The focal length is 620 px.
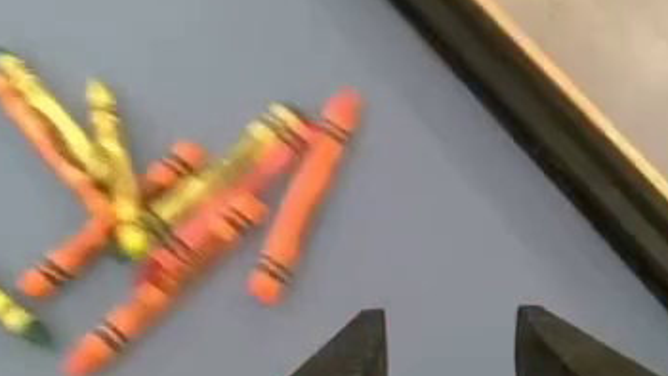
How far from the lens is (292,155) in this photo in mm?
254

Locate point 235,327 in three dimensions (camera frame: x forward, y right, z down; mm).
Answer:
(229, -35, 51)

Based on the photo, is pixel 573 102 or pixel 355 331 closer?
pixel 355 331

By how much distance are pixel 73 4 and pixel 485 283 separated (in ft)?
0.736

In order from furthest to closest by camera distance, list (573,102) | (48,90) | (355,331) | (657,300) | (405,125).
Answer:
(48,90) → (405,125) → (573,102) → (657,300) → (355,331)

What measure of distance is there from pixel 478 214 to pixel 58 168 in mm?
168

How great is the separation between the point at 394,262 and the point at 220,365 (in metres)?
0.073

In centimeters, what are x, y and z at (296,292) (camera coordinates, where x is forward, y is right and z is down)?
(23.1, -1.3, 3.9)

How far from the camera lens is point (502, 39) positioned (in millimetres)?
250

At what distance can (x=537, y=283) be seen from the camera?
222 millimetres

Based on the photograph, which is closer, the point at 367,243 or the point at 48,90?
the point at 367,243

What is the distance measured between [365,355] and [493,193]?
0.168 m

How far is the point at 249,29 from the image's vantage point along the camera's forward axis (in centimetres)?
28.6

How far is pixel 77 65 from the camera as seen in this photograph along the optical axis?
28.8 centimetres

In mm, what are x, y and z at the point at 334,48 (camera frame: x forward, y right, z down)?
(277, 1, -60)

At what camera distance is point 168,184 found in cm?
25.2

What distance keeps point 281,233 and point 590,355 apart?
0.165 meters

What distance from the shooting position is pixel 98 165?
25.7 cm

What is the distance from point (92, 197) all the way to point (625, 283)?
20.5 cm

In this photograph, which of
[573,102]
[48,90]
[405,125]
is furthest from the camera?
[48,90]

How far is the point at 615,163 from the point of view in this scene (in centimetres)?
22.1

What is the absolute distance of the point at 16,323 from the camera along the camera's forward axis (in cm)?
23.2
